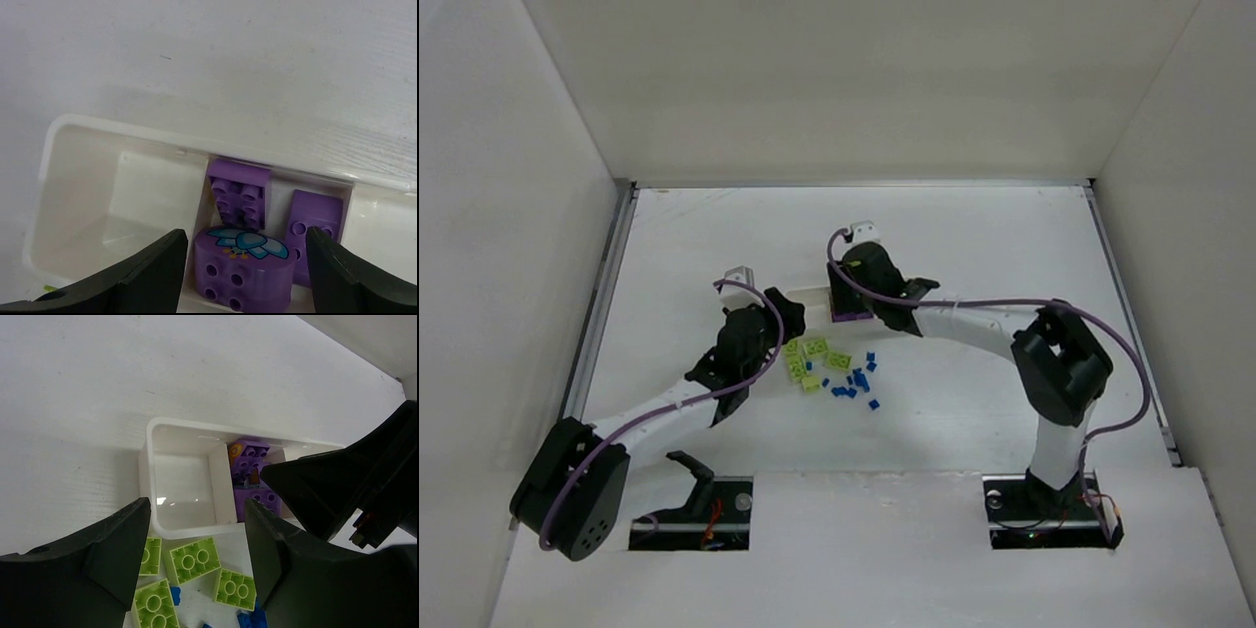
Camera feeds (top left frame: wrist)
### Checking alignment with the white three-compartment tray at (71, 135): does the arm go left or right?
Left

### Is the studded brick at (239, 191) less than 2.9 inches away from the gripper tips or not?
Yes

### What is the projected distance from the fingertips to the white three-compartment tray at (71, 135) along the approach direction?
6.6 centimeters

